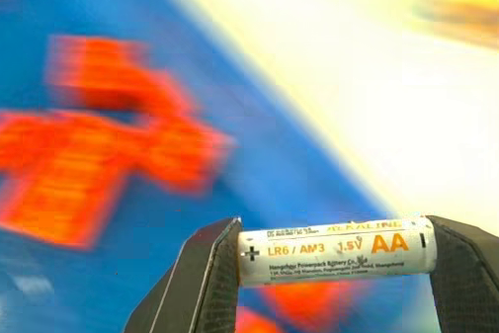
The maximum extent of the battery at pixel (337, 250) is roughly 4.6 centimetres.
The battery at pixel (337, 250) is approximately 1.3 centimetres in width.
